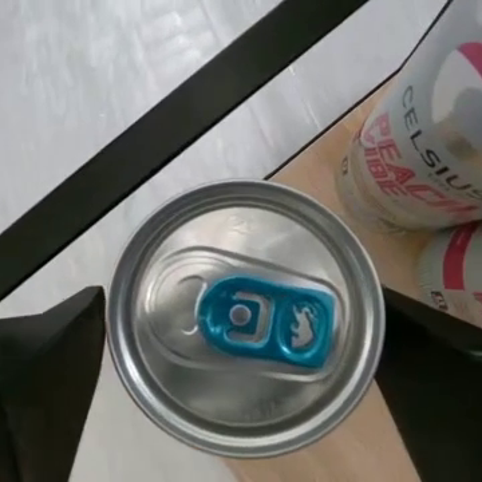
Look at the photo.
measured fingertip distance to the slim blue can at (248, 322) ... 2.2 cm
